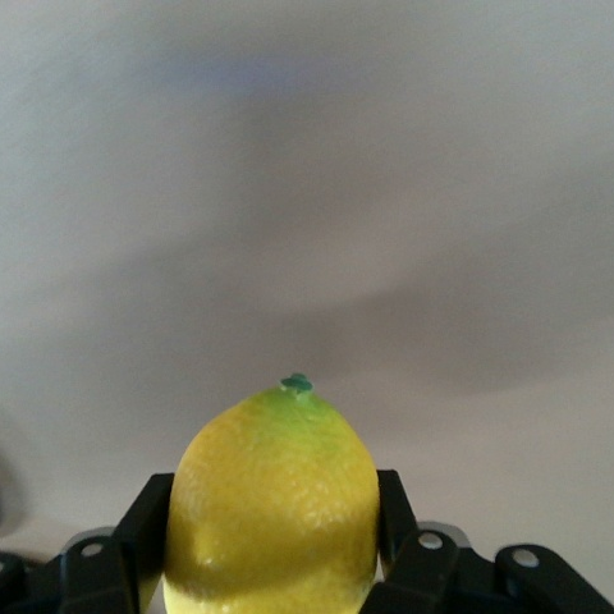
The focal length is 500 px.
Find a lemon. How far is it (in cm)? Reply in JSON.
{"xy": [274, 508], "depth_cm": 11.7}
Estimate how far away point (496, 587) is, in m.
0.103
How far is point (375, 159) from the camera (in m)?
0.181
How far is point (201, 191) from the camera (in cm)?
19.9
